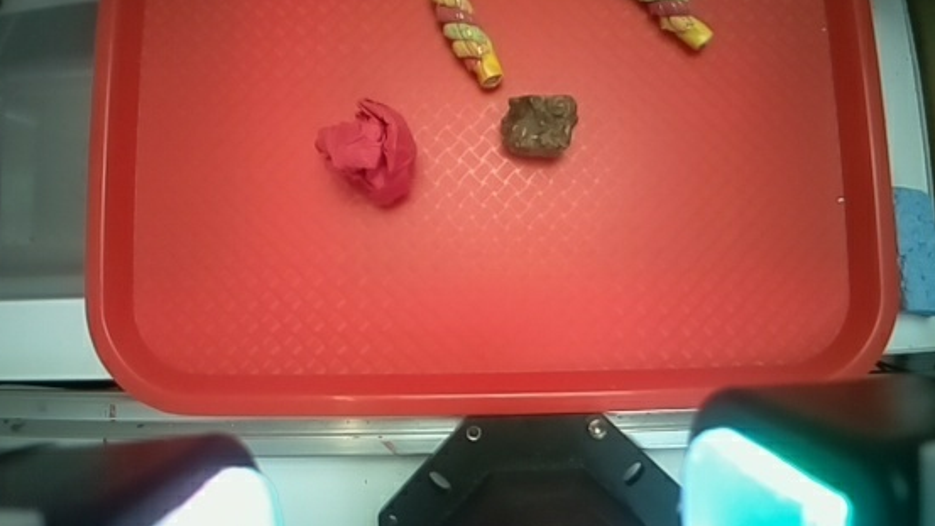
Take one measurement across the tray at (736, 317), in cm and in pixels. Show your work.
True size: about 39.8 cm
Edge pixels: (92, 137), (885, 137)
Size in pixels = 885 - 92 = 793 px
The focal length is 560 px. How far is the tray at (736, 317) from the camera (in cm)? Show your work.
Depth = focal length * true size / size in pixels = 560 * 39.8 / 793 = 28.1 cm
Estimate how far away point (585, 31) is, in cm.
28.4
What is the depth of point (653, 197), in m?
0.280
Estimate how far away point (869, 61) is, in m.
0.270
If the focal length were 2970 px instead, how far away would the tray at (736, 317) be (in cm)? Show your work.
Depth = focal length * true size / size in pixels = 2970 * 39.8 / 793 = 149.1 cm
